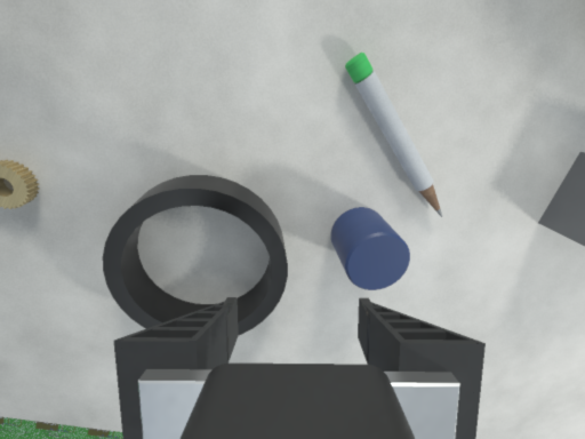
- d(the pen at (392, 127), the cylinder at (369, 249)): 2.5 inches
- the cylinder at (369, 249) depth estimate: 6.1 inches
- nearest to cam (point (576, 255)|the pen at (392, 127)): the pen at (392, 127)
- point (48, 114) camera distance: 5.9 inches
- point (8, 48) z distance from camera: 5.4 inches
